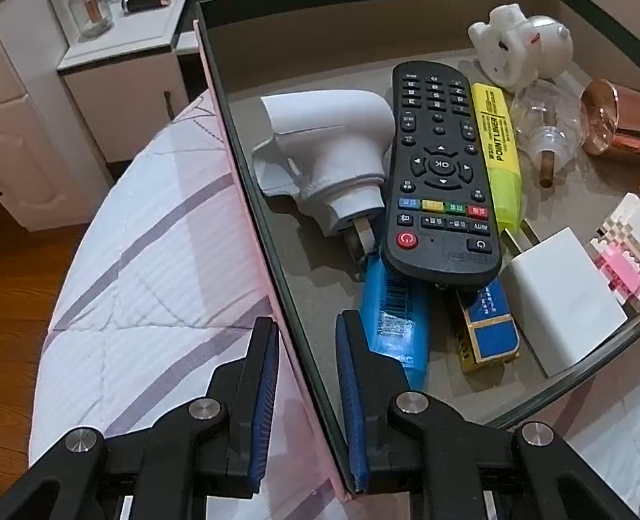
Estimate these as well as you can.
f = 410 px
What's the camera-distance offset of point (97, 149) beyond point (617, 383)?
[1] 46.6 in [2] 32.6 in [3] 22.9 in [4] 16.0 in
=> [2] 32.6 in
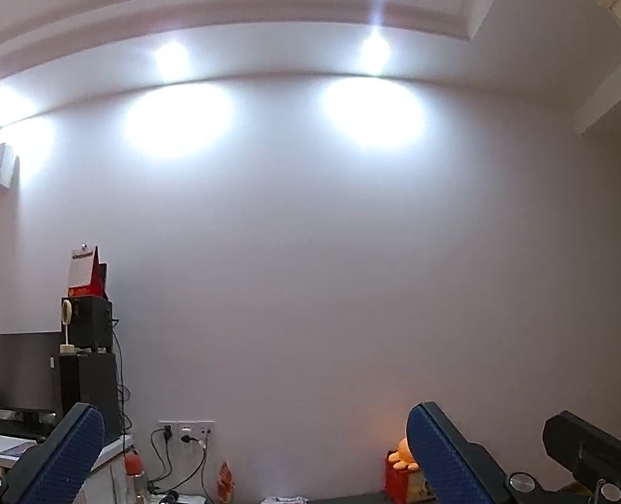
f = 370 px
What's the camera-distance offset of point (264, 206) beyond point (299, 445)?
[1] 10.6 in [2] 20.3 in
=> [1] 10.6 in
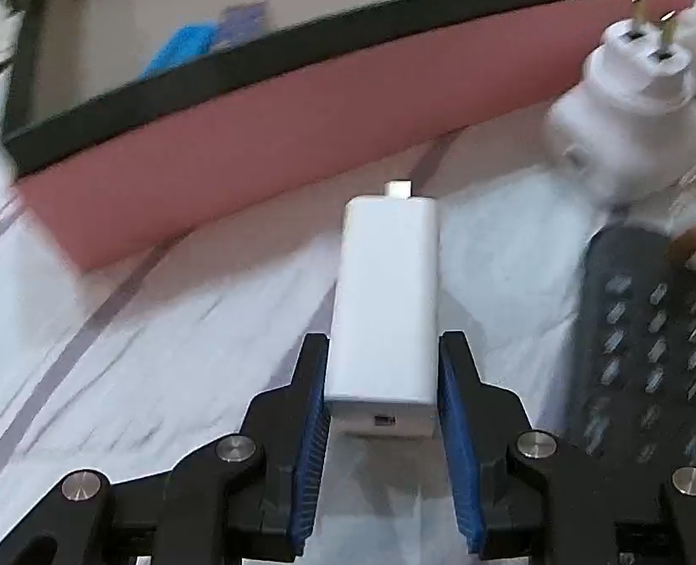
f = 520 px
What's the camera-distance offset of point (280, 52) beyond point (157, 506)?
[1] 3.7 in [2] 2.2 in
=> [2] 2.2 in
